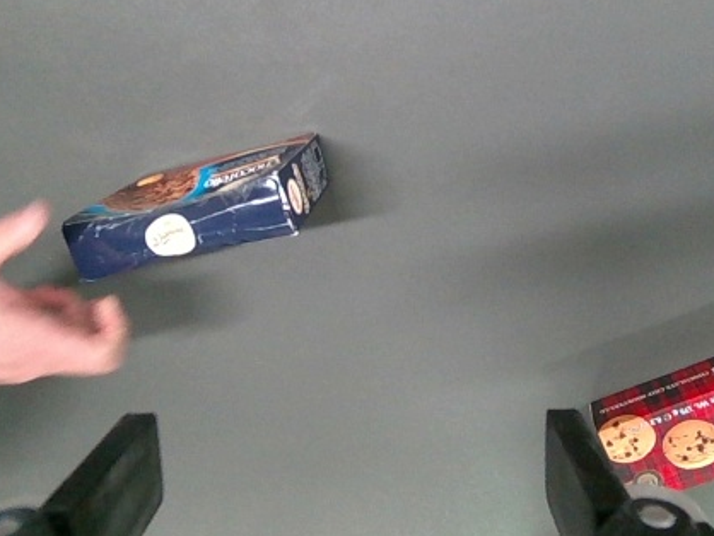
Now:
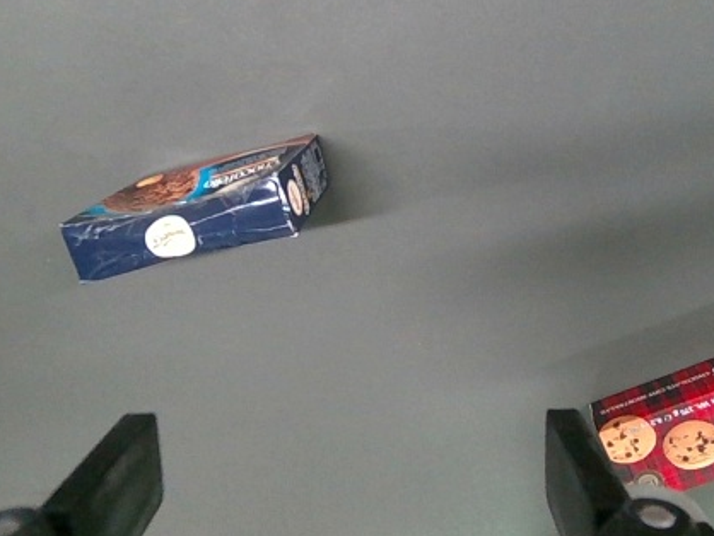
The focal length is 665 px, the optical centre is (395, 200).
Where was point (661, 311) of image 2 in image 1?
[661, 311]
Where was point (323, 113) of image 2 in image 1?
[323, 112]
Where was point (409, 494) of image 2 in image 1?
[408, 493]
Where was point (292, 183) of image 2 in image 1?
[292, 182]
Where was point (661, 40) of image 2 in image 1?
[661, 39]
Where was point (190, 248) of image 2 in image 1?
[190, 246]
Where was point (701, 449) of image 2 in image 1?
[700, 449]
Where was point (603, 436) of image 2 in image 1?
[603, 435]
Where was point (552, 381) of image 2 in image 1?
[552, 381]
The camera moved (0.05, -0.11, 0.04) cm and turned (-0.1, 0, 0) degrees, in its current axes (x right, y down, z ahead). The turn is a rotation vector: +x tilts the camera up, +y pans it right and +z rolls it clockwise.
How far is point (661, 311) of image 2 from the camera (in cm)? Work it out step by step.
In image 1: (661, 311)
Lens distortion: small
Without the rotation = (661, 311) rotated by (0.1, 0, 0) degrees = (661, 310)
Disparity in y = 310 − 311 = -1 px, too small to triangulate
Depth ≈ 53.2 cm
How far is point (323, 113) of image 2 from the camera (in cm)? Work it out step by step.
In image 1: (323, 112)
Lens distortion: small
Without the rotation = (323, 112) rotated by (0.1, 0, 0) degrees = (323, 111)
Disparity in y = 111 − 113 = -2 px, too small to triangulate
Depth ≈ 49.8 cm
